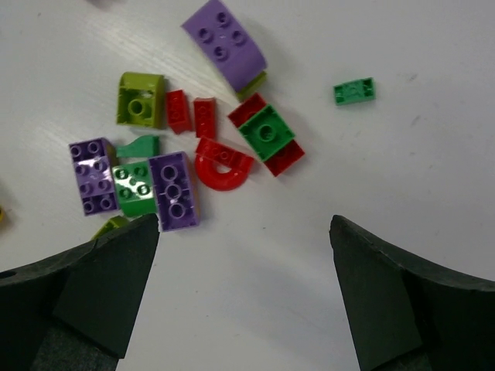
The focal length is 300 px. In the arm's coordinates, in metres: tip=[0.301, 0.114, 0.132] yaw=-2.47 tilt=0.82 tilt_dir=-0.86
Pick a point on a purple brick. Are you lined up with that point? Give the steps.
Purple brick: pixel (220, 36)
Going straight down, the gripper lands at: (254, 197)
Offset right in the image: about -0.020 m
Offset up in the image: about 0.116 m
Image right, in the arm's axes = (cos(yaw), sin(yaw)) = (cos(-2.47), sin(-2.47)) = (-0.783, -0.622)
Image up, in the arm's axes = (-sin(yaw), cos(yaw)) = (0.622, -0.783)
Move = offset right * image right + offset up * image up = -0.020 * (-0.783, -0.622) + 0.116 * (0.622, -0.783) = (0.088, -0.078) m
New position = tip + move = (0.301, 0.114) + (0.088, -0.078) = (0.389, 0.036) m
Length of the move = sqrt(0.088^2 + (-0.078)^2) = 0.118 m
Lined up (within 0.02 m)? 0.118 >= 0.02, so no
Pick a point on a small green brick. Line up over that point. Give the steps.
Small green brick: pixel (267, 133)
Going straight down, the gripper lands at: (254, 197)
Offset right in the image: about 0.011 m
Offset up in the image: about 0.053 m
Image right, in the arm's axes = (cos(yaw), sin(yaw)) = (cos(-2.47), sin(-2.47)) = (-0.783, -0.622)
Image up, in the arm's axes = (-sin(yaw), cos(yaw)) = (0.622, -0.783)
Move = offset right * image right + offset up * image up = 0.011 * (-0.783, -0.622) + 0.053 * (0.622, -0.783) = (0.024, -0.048) m
New position = tip + move = (0.301, 0.114) + (0.024, -0.048) = (0.325, 0.066) m
Length of the move = sqrt(0.024^2 + (-0.048)^2) = 0.054 m
Lined up to begin with (within 0.02 m)? 0.054 >= 0.02, so no
